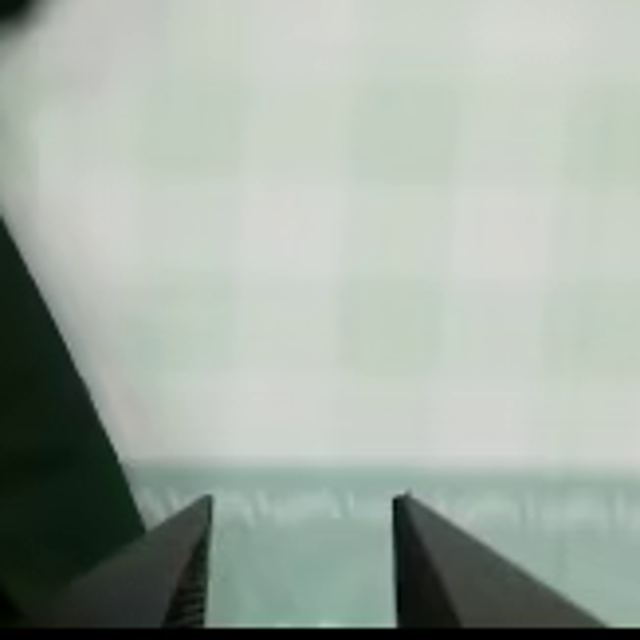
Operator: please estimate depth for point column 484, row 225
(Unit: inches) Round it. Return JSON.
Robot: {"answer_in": 14}
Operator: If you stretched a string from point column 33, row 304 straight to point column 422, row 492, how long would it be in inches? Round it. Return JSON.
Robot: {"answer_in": 7}
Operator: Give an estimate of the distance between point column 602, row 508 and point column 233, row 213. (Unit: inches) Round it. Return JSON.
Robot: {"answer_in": 8}
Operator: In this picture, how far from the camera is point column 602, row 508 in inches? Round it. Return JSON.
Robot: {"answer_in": 15}
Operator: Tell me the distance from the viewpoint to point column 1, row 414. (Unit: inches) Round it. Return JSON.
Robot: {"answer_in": 13}
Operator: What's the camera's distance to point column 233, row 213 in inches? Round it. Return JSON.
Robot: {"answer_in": 14}
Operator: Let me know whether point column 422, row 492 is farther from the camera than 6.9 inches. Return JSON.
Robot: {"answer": true}
